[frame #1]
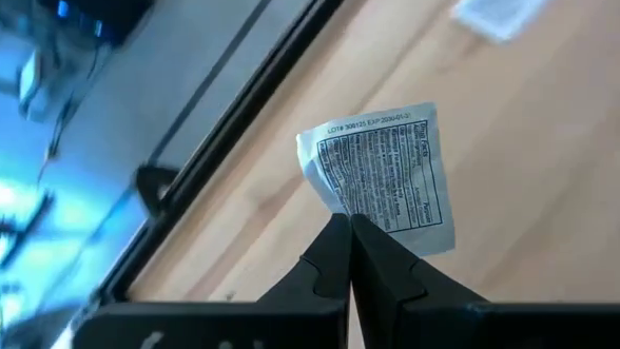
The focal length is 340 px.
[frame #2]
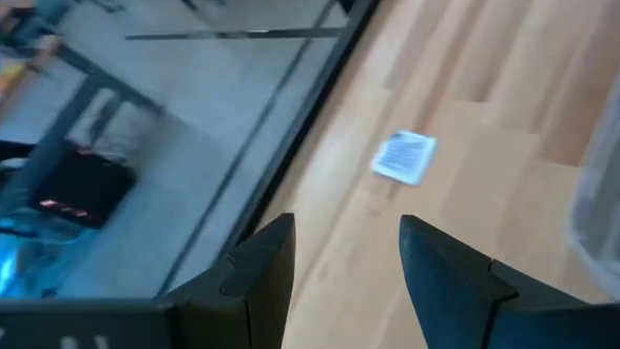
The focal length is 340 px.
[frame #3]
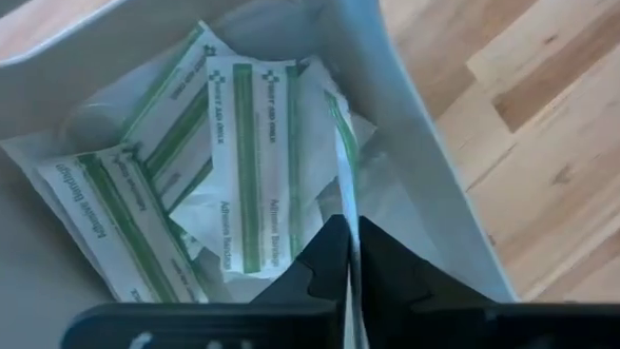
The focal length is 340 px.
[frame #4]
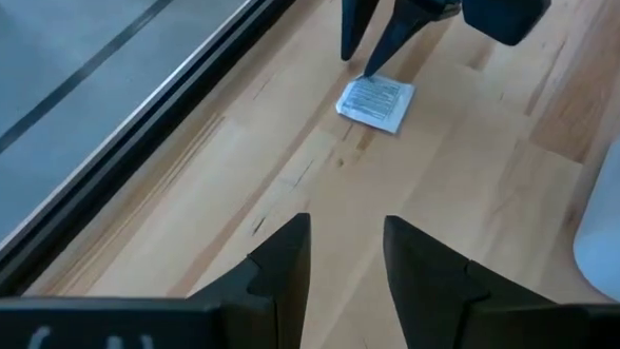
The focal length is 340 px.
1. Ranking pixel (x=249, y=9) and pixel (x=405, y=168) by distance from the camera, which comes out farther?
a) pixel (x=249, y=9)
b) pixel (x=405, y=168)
a
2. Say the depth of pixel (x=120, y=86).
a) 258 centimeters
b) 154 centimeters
b
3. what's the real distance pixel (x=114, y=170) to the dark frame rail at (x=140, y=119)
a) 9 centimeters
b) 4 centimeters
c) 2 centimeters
b
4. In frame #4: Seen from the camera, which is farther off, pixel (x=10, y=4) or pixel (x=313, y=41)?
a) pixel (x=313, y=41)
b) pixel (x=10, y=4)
b
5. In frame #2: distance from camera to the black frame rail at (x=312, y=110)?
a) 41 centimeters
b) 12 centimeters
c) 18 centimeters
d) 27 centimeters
a
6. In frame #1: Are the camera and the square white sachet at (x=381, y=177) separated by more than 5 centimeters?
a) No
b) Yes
b
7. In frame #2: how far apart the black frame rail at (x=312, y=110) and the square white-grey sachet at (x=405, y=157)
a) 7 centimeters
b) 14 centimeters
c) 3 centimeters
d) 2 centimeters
b
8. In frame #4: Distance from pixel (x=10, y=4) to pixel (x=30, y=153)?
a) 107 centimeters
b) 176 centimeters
a
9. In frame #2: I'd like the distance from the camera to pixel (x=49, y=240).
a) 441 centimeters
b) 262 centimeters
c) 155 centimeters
b
